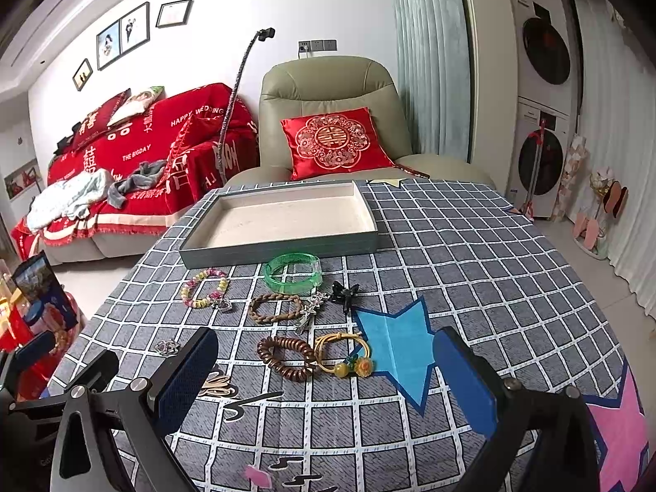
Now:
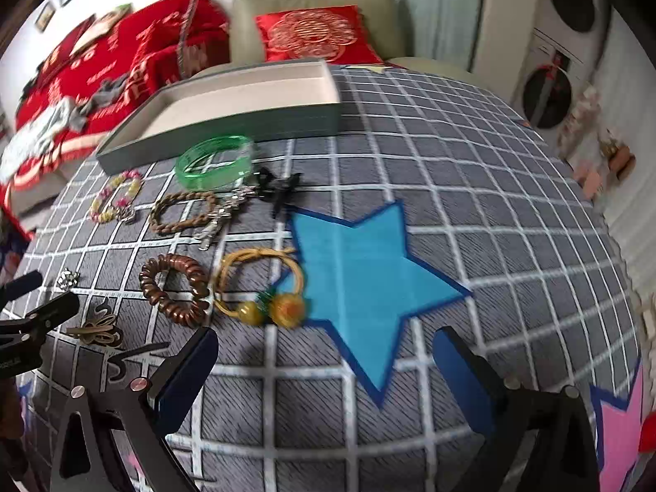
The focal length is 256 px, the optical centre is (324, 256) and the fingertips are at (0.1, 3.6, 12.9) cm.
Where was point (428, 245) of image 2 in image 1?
[441, 323]
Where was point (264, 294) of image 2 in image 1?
[352, 358]
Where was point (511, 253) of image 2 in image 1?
[498, 320]
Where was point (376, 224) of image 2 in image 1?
[408, 314]
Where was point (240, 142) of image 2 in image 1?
[309, 259]
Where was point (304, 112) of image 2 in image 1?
[352, 237]
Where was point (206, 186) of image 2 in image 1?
[291, 291]
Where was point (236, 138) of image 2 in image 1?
[304, 255]
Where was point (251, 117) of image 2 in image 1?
[314, 240]
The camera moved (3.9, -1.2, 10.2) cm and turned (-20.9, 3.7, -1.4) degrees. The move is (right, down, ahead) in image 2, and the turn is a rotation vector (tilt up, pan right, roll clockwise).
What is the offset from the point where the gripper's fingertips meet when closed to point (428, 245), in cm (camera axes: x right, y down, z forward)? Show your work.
Match in image 1: (441, 323)
Lens distortion: too large to triangulate
Depth: about 16.0 cm
Right of the camera: about 6.9 cm
Down from the camera: about -0.8 cm
Offset = (right, down, depth) - fingertips = (6.9, -0.8, 16.0) - (0.1, 3.6, 12.9) = (6.8, -4.4, 3.1) cm
Between the fingers? no
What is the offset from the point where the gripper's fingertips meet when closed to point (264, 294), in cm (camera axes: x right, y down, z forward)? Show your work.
Match in image 1: (352, 358)
Lens distortion: small
With the camera's turn undone = (352, 358) rotated by (20.9, -3.7, 1.4) degrees = (333, 260)
Parallax in x = 333 - 264 = 69 px
Pixels from centre = 333 - 324 = 9 px
Depth = (focal length * move right - pixels from centre * move ahead) / parallax = (256 * 3.9 - 9 * 10.2) / 69 = (998.4 - 91.8) / 69 = 906.6 / 69 = 13.1 cm
Right of the camera = (x - centre x) * depth / focal length = (264 - 324) * 13.1 / 256 = -3.1 cm
Down from the camera = (y - centre y) * depth / focal length = (294 - 256) * 13.1 / 256 = 1.9 cm
Offset = (right, down, depth) - fingertips = (-3.1, 1.9, 13.1) - (0.1, 3.6, 12.9) = (-3.2, -1.7, 0.2) cm
Between the fingers? maybe
